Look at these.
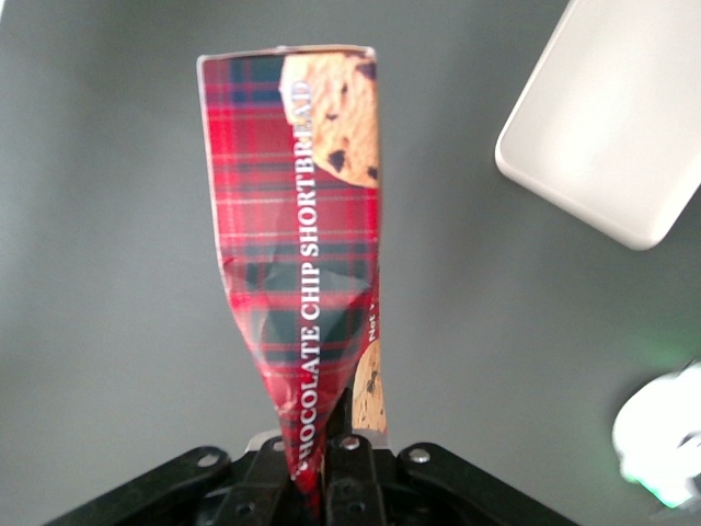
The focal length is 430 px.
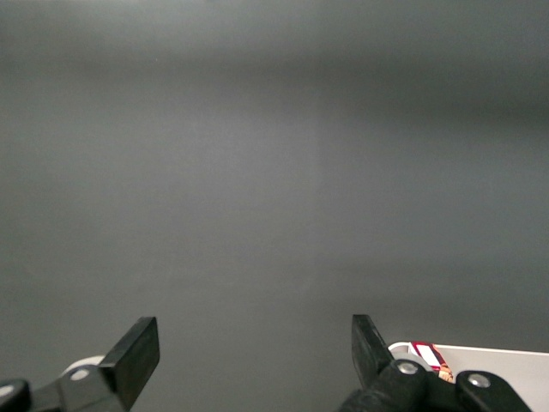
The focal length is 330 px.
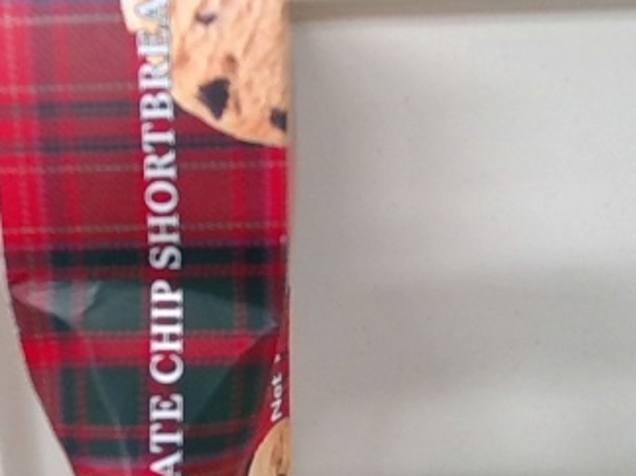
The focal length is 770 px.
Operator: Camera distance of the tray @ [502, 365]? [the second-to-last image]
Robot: Approximately 564mm.
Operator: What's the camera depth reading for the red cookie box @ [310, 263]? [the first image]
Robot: 102mm from the camera.
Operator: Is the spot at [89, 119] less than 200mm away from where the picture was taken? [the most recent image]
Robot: yes
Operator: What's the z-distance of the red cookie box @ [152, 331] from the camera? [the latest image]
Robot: It's about 100mm away.
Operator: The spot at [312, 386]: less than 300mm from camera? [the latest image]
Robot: yes
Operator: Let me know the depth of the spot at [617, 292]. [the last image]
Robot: Close to 205mm.
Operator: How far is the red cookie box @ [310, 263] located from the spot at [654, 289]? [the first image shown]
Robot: Somewhere around 621mm.
